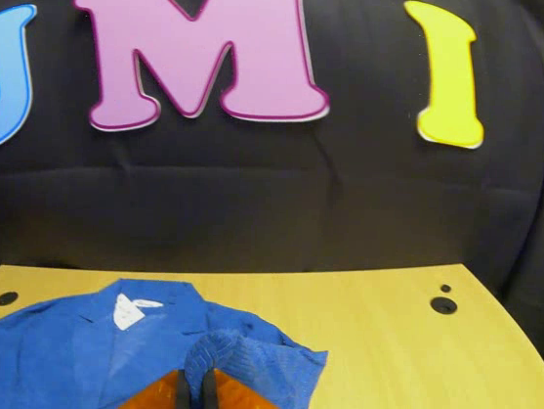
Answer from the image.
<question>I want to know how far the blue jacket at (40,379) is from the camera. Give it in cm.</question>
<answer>27 centimetres</answer>
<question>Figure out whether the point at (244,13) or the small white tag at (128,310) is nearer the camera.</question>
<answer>The point at (244,13)</answer>
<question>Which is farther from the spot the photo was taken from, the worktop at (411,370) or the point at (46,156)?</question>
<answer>The point at (46,156)</answer>
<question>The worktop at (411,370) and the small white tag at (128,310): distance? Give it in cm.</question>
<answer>47 centimetres</answer>
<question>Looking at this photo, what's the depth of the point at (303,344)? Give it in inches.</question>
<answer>16 inches</answer>
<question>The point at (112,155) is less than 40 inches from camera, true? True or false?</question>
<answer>True</answer>
